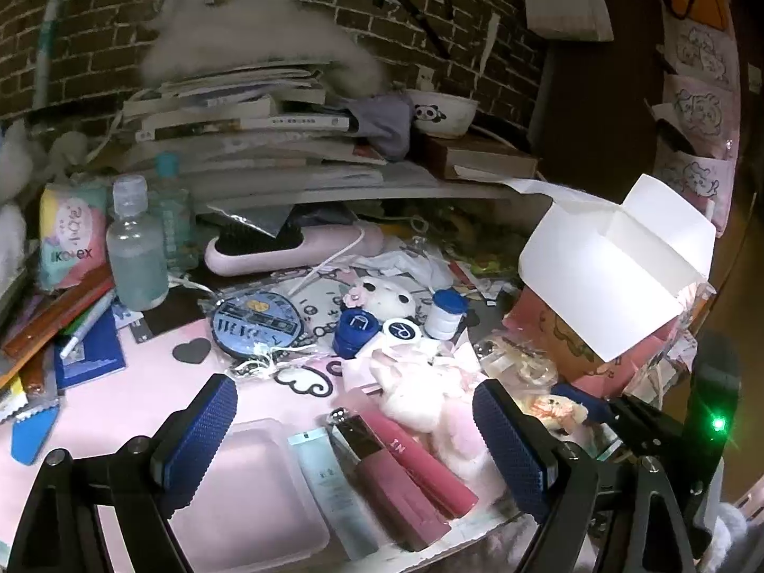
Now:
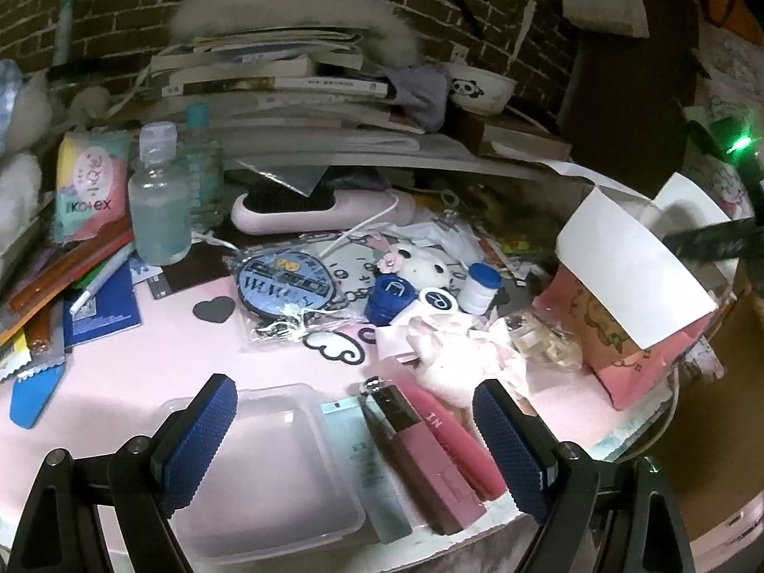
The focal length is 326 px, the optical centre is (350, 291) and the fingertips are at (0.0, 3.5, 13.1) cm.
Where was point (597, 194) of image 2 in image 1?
[556, 210]
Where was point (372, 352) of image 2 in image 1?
[339, 384]
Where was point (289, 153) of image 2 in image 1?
[256, 195]
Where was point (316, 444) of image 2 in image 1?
[287, 472]
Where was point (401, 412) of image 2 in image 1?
[365, 440]
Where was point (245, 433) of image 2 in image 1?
[220, 465]
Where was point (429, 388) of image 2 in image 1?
[392, 416]
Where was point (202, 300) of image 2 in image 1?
[181, 342]
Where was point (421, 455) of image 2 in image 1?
[385, 479]
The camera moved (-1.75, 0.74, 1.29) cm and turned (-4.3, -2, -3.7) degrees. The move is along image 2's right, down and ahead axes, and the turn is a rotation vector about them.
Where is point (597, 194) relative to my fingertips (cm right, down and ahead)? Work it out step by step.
Same point in image 1: (556, 210)
Lens distortion: too large to triangulate
Depth by eye: about 20.6 cm
Right of the camera: about 20.7 cm
Down from the camera: about -8.1 cm
From the fingertips = (right, down, depth) - fingertips = (20.7, -8.1, 20.6) - (0.0, 3.5, 13.1) = (20.7, -11.6, 7.5) cm
Between the fingers? no
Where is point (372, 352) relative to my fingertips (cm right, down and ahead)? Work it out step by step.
Same point in image 1: (339, 384)
Lens distortion: small
With the camera's turn undone = (339, 384) rotated by (4.3, 2, 3.7) degrees = (345, 357)
Shift in x = 345 - 372 = -27 px
Pixels from centre = 345 - 350 = -5 px
Depth = (focal length * move right - pixels from centre * move ahead) / shift = (326 * (-1.75) - (-5) * 1.29) / (-27) = (-570.5 - (-6.45)) / (-27) = -564.05 / (-27) = 20.9 cm
Right of the camera = (x - centre x) * depth / focal length = (372 - 350) * 20.9 / 326 = 1.4 cm
Down from the camera = (y - centre y) * depth / focal length = (352 - 291) * 20.9 / 326 = 3.9 cm
From the fingertips = (right, down, depth) - fingertips = (1.4, 3.9, 20.9) - (0.0, 3.5, 13.1) = (1.4, 0.4, 7.8) cm
Between the fingers? no
